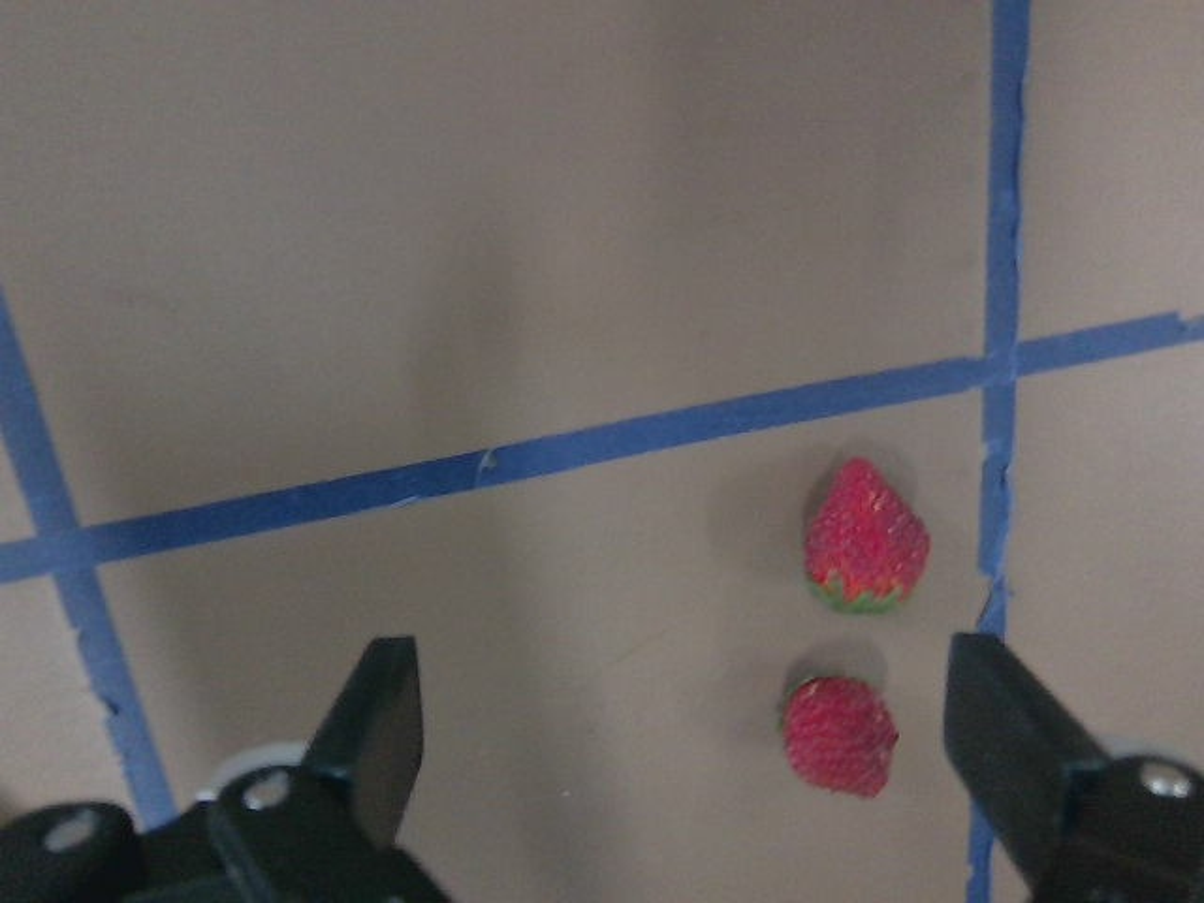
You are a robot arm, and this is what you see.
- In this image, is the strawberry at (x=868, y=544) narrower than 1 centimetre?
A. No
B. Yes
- A
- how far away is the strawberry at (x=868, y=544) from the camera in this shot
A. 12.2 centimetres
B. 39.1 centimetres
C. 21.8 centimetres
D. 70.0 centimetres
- C
